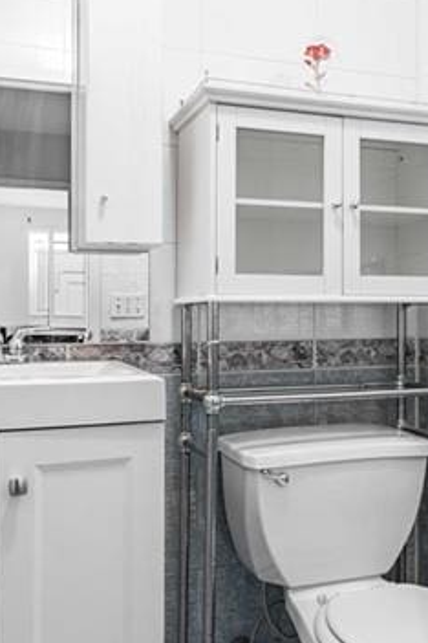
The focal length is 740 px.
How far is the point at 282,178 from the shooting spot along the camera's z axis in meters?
1.76

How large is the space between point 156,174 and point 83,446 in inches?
28.2

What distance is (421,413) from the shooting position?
81.2 inches

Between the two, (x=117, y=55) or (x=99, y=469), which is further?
(x=117, y=55)

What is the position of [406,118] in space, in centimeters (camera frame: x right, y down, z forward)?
(45, -46, 184)

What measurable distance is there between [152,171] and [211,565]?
0.88 m

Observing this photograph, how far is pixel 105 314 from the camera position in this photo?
1796mm

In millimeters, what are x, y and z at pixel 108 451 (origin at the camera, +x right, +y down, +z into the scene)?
(-188, 232, 1283)

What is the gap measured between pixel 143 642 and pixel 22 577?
26 cm

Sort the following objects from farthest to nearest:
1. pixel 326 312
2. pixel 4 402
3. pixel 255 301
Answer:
pixel 326 312
pixel 255 301
pixel 4 402

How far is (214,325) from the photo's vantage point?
1.63m

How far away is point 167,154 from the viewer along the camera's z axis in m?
1.92

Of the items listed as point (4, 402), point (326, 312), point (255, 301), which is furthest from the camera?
point (326, 312)

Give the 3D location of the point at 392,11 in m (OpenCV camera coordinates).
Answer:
(0.48, -0.82, 2.20)

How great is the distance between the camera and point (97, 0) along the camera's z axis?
173 cm

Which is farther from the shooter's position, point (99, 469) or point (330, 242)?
point (330, 242)

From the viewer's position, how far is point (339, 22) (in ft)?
6.98

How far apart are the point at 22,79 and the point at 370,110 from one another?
31.3 inches

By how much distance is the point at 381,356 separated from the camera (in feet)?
6.84

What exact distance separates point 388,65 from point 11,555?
5.49 feet

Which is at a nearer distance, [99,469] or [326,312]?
[99,469]

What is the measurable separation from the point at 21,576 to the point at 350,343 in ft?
3.81

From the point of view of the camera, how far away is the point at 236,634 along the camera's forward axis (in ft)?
6.06
